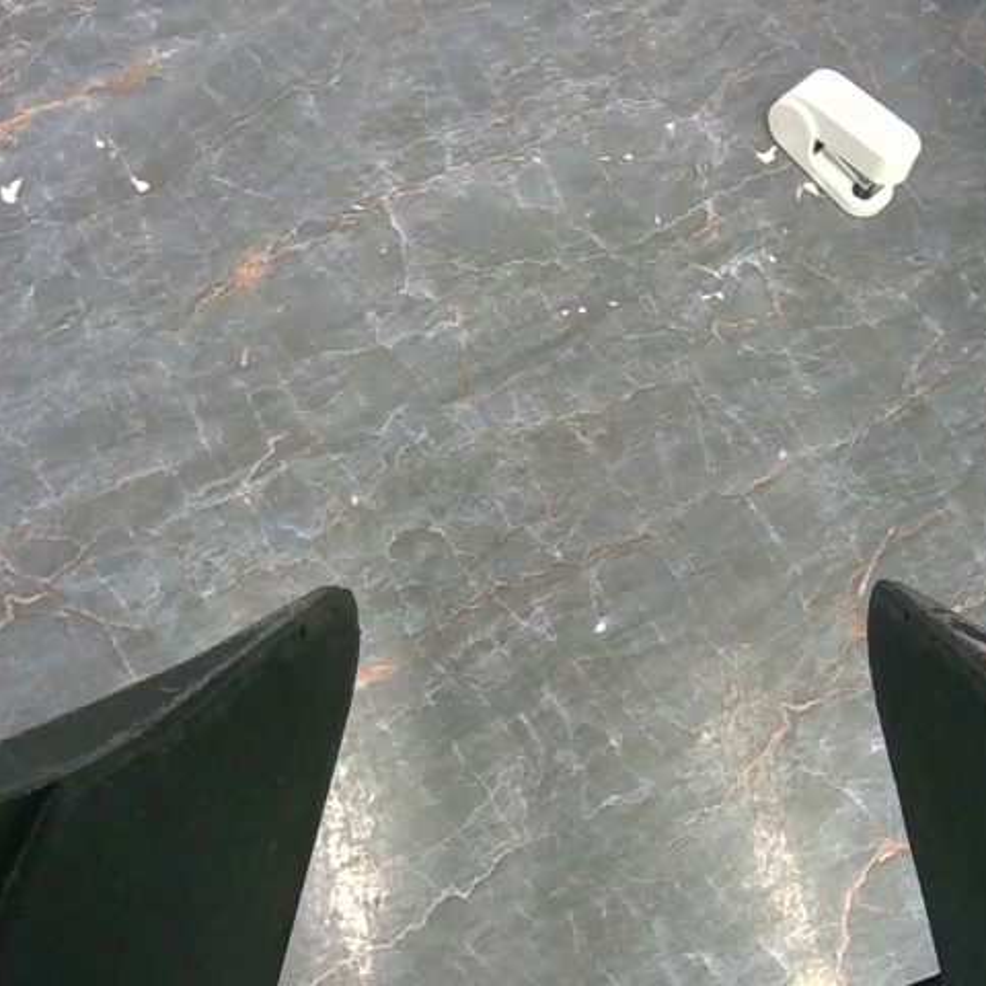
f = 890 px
For the cream-white mini stapler @ column 839, row 132, is its width over 8 centimetres?
[A] Yes [B] No
B
How long is the cream-white mini stapler @ column 839, row 132 in reality?
[A] 11 centimetres [B] 6 centimetres [C] 3 centimetres
B
